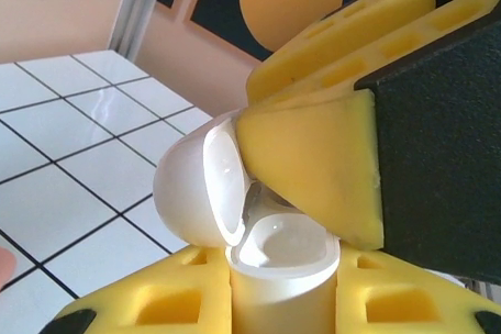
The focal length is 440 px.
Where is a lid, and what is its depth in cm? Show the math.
Position in the image: (201, 180)
Edges: (192, 132), (212, 247)
Size in pixels = √((212 - 192)² + (247 - 132)²) = 117 px
Actual size ≈ 2.1 cm
Depth = focal length · actual size / size in pixels = 440 · 2.1 / 117 = 7.9 cm
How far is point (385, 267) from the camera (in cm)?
7.7
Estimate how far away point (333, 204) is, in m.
0.085
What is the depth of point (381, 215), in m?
0.081
